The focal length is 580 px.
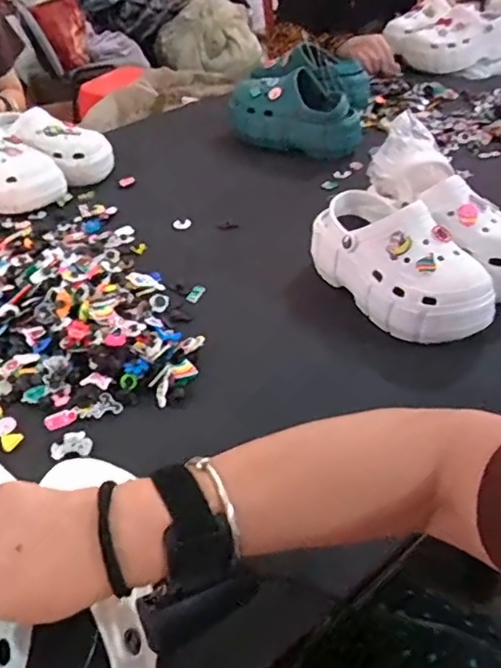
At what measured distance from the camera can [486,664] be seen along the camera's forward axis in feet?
1.84

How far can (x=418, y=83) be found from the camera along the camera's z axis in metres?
1.28

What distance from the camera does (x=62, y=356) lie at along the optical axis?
66.8cm

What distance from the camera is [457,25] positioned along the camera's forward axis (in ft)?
4.41

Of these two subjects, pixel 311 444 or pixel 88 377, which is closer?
pixel 311 444

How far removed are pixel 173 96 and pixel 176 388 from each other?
1.17 m

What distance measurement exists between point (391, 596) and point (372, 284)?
351 mm

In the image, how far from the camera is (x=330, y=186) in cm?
96.1

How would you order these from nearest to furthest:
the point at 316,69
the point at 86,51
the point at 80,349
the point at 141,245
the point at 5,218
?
1. the point at 80,349
2. the point at 141,245
3. the point at 5,218
4. the point at 316,69
5. the point at 86,51

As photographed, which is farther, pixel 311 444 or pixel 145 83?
pixel 145 83

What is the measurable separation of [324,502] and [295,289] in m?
0.43

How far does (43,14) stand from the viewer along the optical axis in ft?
7.21

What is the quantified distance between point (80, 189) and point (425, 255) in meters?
0.61

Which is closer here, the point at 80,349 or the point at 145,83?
the point at 80,349

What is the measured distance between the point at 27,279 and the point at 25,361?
0.14 metres

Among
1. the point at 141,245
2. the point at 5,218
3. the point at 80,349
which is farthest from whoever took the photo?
the point at 5,218

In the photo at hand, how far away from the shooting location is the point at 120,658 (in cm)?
34.9

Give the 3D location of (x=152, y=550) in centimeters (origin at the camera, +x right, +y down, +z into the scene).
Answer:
(-5.2, 11.5, 30.6)

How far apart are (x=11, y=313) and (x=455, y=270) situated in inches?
20.77

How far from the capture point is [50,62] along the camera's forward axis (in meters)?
2.37

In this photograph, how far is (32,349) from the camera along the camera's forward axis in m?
0.69

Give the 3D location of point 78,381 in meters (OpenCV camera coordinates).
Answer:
(-0.189, 0.053, 0.638)

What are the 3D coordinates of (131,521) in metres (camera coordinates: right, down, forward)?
(-0.064, 0.101, 0.310)
